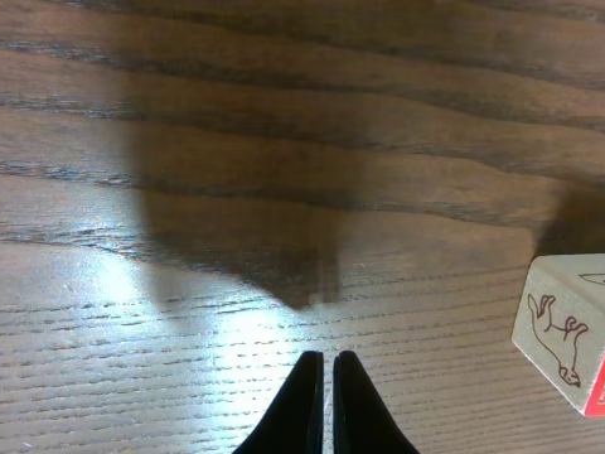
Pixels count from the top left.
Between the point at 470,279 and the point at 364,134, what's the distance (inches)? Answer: 2.1 inches
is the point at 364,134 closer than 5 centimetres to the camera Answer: no
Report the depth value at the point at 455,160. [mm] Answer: 97 millimetres
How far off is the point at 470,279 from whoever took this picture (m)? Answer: 0.111 metres
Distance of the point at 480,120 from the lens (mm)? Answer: 94 millimetres
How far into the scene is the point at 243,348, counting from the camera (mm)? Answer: 109 millimetres
